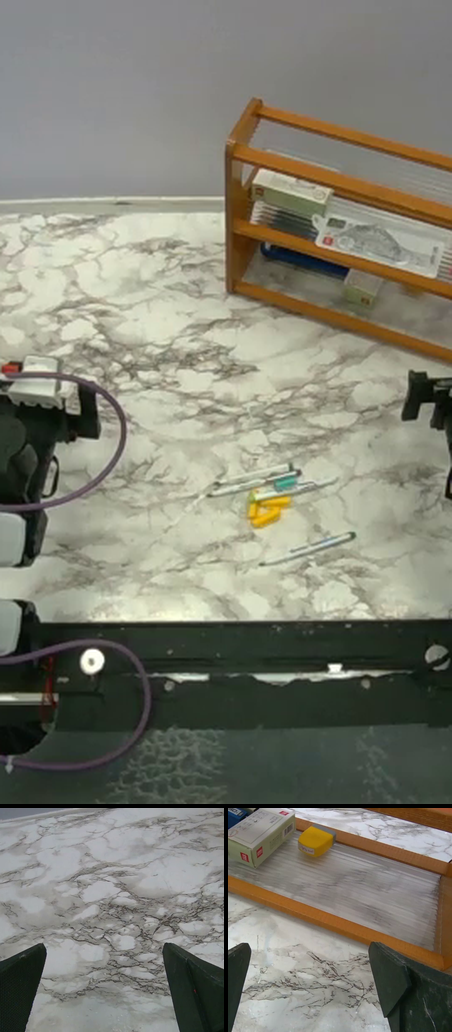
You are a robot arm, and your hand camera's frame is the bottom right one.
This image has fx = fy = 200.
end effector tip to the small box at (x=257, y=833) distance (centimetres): 20
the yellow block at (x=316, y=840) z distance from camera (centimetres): 30
